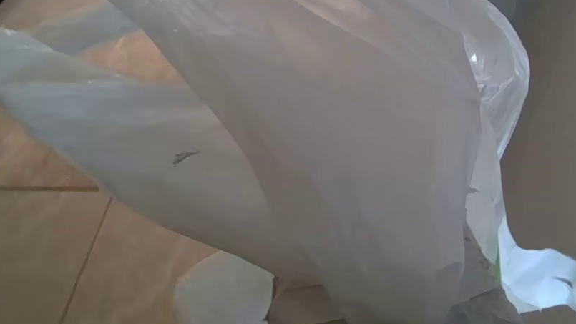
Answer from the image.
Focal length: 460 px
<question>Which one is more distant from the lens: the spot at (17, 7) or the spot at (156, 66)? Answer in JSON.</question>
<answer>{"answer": "spot at (17, 7)"}</answer>
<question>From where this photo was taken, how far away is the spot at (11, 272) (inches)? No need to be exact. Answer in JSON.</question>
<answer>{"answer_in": 34}</answer>
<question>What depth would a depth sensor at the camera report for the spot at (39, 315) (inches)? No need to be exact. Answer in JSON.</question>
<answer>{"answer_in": 32}</answer>
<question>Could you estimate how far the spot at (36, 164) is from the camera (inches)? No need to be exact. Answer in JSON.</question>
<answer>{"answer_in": 41}</answer>
